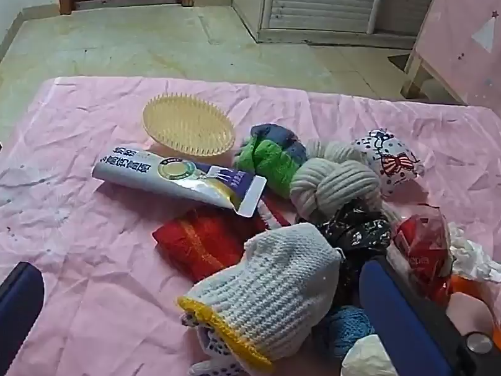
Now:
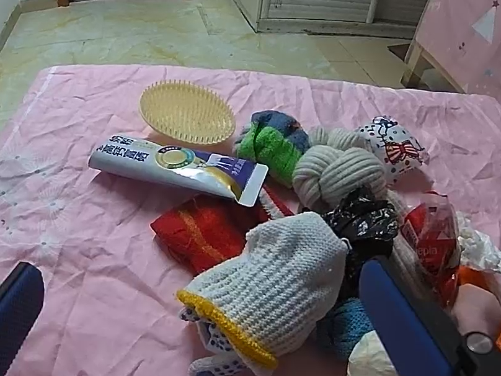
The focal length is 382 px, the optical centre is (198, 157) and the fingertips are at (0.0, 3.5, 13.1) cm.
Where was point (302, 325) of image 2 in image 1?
[298, 330]
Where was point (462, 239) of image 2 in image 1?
[454, 249]
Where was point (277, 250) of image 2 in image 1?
[273, 259]
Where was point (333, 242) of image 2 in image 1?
[328, 252]
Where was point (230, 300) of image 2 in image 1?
[229, 306]
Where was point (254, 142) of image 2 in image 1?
[253, 154]
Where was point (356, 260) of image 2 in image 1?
[351, 269]
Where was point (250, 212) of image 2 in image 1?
[248, 222]
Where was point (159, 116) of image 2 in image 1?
[160, 128]
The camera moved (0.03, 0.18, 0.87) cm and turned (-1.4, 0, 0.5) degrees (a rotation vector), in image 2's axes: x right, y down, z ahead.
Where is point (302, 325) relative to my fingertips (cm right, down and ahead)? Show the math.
In image 1: (298, 330)
Lens distortion: too large to triangulate
Depth by eye ≈ 16.0 cm
Right of the camera ≈ 4.9 cm
Down from the camera ≈ 7.8 cm
Offset = (right, down, depth) - fingertips = (4.9, 7.8, 16.0) - (0.0, 3.5, 13.1) = (4.9, 4.3, 2.9) cm
Is that point where the fingertips would close? no
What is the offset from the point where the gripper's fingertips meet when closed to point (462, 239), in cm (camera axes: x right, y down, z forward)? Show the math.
In image 1: (454, 249)
Lens distortion: too large to triangulate
Depth by eye ≈ 20.0 cm
Right of the camera ≈ 17.1 cm
Down from the camera ≈ 5.3 cm
Offset = (right, down, depth) - fingertips = (17.1, 5.3, 20.0) - (0.0, 3.5, 13.1) = (17.1, 1.8, 6.9) cm
Is that point where the fingertips would close? no
